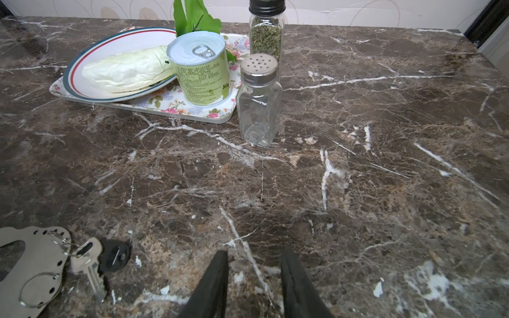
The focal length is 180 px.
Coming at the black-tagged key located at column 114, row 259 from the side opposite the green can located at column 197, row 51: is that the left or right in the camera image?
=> left
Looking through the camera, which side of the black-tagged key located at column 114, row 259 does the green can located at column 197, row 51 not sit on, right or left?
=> left
